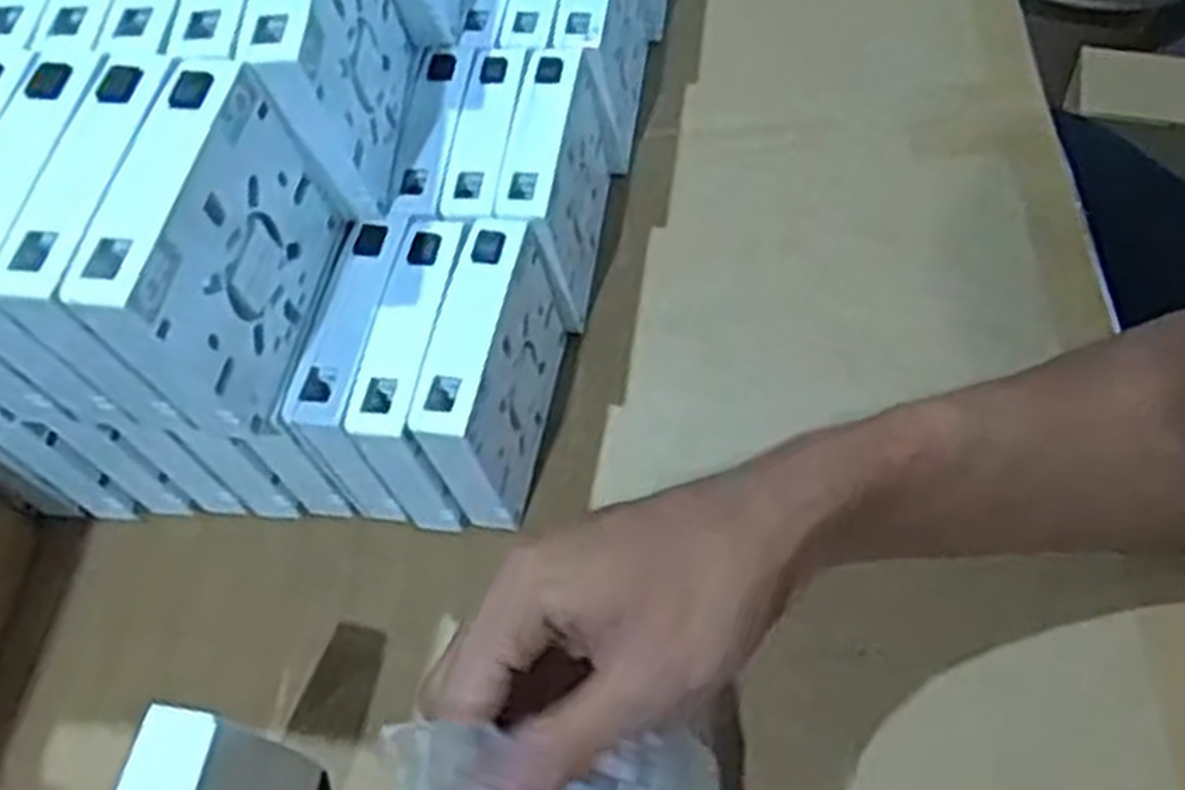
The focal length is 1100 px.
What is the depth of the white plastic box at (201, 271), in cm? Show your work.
Edges: (280, 118), (148, 383)
Physical span ≈ 9.2 cm
Apparent span = √((280 − 148)² + (383 − 118)²) = 296 px
Depth = focal length × physical span ÷ apparent span = 1100 × 9.2 ÷ 296 = 34.2 cm
